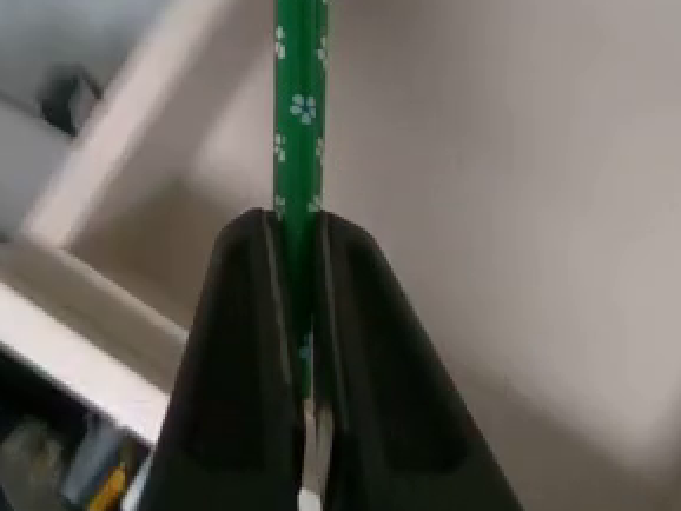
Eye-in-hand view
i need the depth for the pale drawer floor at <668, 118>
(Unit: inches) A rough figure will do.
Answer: About 18 inches.
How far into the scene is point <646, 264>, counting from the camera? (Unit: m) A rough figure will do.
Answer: About 0.46 metres.
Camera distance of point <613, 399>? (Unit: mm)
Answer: About 452 millimetres.
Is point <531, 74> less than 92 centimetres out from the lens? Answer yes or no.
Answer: Yes.
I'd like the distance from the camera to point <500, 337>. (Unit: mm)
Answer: About 449 millimetres.
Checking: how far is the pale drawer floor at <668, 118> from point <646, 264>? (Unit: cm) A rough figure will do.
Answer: About 8 centimetres.
